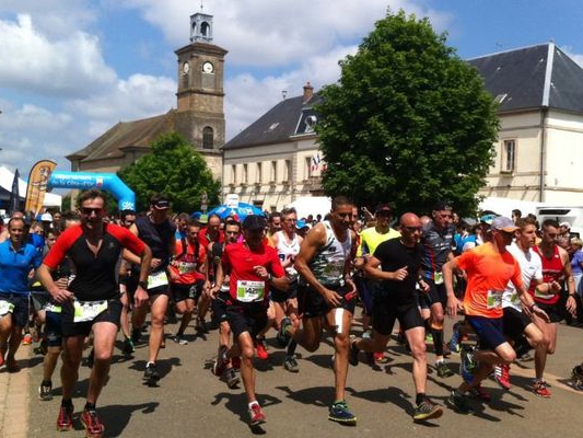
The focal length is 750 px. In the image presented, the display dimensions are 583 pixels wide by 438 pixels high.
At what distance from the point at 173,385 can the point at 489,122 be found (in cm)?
3127

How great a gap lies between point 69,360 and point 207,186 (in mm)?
69731

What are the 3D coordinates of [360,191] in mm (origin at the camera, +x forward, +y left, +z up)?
(36381, -3334, 1349)

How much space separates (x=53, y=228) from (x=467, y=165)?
25.5m

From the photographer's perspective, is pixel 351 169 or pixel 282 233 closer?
pixel 282 233

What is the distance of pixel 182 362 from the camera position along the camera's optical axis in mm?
9582

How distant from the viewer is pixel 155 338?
8411mm

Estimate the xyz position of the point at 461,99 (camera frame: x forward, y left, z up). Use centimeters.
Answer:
(3572, -806, 569)

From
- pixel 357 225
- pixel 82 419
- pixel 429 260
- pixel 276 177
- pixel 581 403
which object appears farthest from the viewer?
pixel 276 177

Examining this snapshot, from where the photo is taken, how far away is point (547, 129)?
46.4 m

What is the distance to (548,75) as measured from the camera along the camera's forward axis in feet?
159

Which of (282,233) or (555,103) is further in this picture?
(555,103)

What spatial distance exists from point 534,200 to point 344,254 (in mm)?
42167

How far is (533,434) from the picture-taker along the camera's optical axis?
6445 mm

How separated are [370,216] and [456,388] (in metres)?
6.63

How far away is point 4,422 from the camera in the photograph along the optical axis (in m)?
6.74

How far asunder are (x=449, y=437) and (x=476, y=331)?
1.29m

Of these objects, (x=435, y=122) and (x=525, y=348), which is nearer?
(x=525, y=348)

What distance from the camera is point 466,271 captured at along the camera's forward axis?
24.2ft

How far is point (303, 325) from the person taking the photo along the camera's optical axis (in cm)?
743

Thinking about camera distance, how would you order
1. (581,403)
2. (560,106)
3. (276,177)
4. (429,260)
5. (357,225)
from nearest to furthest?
(581,403) < (429,260) < (357,225) < (560,106) < (276,177)

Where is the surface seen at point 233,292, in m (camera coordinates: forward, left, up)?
(7.24, 0.56, -0.71)

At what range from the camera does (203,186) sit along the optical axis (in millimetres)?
75510
